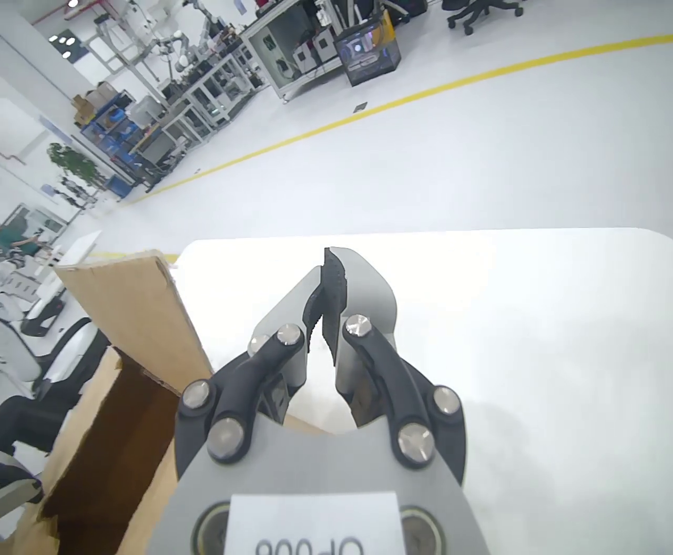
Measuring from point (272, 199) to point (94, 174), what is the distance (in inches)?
200.19

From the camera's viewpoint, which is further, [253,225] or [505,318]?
[253,225]

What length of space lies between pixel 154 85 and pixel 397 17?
14.669 feet

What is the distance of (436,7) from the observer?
2424 mm

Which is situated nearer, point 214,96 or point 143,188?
point 214,96

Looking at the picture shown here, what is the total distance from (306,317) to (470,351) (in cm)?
22.2

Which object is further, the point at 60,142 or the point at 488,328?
the point at 60,142

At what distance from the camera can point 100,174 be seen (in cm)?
472.4

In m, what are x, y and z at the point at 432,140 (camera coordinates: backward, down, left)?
(-1.370, -0.738, -0.607)

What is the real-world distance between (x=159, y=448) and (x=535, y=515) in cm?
43.9

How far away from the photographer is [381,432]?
0.199 ft

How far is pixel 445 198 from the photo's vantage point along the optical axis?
1.128 meters

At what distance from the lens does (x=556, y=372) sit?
20.0cm

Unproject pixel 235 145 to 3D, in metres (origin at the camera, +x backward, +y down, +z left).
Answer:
(-3.241, -1.636, 1.171)

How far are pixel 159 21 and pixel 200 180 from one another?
12.652 ft

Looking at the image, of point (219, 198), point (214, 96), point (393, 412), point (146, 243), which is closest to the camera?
point (393, 412)

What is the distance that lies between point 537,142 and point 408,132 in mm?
713

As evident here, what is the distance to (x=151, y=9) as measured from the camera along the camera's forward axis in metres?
4.134

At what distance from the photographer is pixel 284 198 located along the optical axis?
1.875m

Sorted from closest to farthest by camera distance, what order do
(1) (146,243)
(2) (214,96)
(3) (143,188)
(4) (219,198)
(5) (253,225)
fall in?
1. (5) (253,225)
2. (4) (219,198)
3. (1) (146,243)
4. (2) (214,96)
5. (3) (143,188)

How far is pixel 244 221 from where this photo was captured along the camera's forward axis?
2005 millimetres

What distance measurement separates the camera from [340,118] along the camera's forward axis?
6.879ft

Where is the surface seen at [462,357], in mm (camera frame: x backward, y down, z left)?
(-246, 87, -138)
